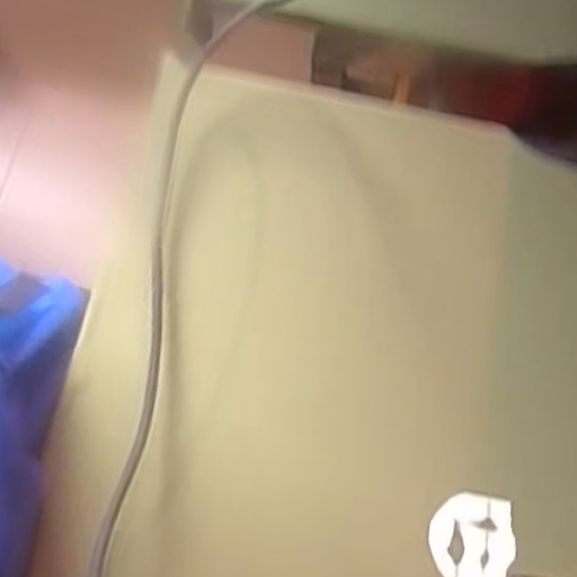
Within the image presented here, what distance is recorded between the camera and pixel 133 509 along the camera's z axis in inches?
23.63

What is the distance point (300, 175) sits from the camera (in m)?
0.646

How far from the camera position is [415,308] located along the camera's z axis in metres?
0.634

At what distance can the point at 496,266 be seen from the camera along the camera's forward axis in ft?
2.050

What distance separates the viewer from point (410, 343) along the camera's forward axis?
629 mm

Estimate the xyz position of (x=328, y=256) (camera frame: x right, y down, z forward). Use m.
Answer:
(0.032, -0.026, 0.648)

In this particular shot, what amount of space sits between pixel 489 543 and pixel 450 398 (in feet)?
0.328

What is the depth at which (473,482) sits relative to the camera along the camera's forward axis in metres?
0.591

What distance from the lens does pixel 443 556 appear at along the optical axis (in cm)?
57.3

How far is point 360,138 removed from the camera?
640mm

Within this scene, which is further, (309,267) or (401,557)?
(309,267)

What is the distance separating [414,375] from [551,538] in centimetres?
14.3

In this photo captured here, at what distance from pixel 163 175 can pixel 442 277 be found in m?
0.231

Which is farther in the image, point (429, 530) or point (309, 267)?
point (309, 267)

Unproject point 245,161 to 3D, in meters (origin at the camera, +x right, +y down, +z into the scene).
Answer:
(-0.033, -0.100, 0.645)

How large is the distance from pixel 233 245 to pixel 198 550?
0.702 feet

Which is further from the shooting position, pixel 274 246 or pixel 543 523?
pixel 274 246

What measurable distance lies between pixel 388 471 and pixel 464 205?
0.671ft

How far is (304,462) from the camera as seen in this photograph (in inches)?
24.09

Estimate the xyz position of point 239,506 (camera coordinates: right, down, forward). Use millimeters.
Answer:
(-31, 146, 602)

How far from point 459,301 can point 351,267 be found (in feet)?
0.288
